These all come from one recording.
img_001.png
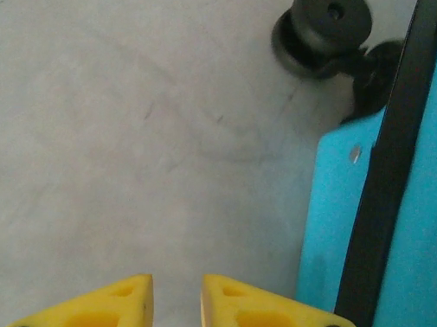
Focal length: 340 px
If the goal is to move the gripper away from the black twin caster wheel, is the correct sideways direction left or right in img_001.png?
left
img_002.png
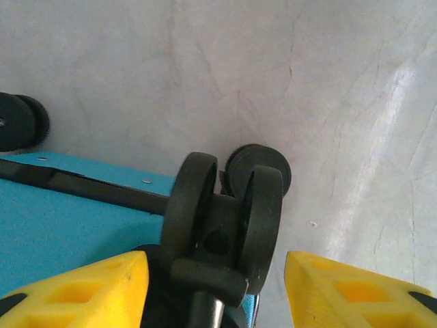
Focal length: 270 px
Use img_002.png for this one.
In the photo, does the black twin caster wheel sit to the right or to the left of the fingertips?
left
